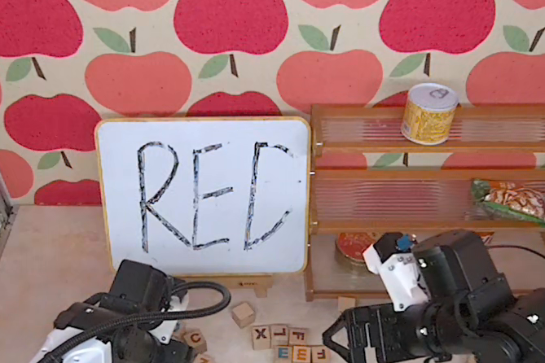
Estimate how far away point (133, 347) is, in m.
0.653
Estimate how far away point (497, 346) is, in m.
0.521
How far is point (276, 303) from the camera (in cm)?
108.3
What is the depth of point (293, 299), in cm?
108.6
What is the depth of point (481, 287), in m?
0.565
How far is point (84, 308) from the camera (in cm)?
64.4
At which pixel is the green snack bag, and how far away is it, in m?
(515, 198), 0.955 m
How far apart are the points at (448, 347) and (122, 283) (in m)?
0.371
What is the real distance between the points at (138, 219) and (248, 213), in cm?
18.7
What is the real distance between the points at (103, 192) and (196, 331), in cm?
28.2
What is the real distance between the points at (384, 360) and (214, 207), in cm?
45.8
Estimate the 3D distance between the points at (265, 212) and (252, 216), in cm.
2.3
